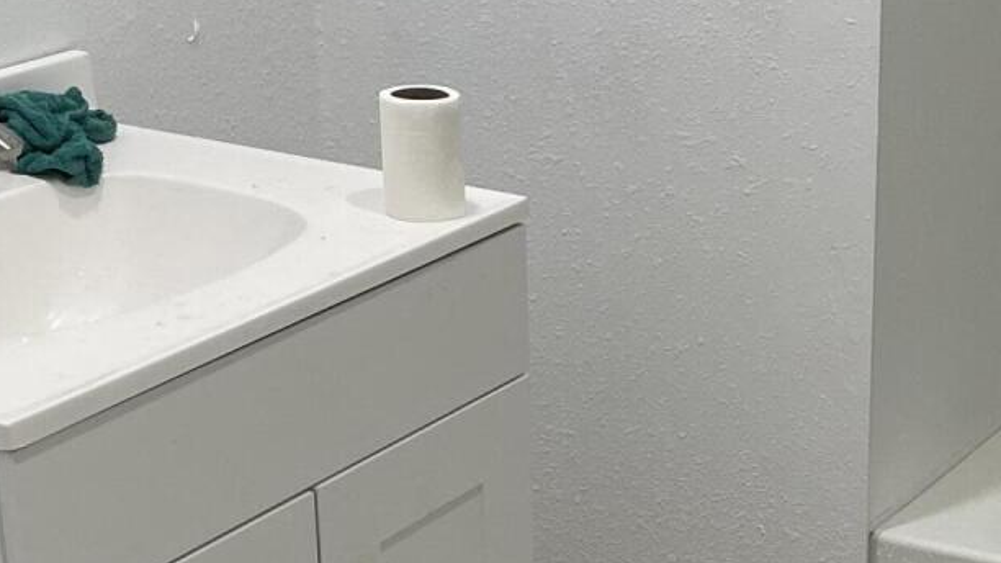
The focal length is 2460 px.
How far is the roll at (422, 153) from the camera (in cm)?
198.8
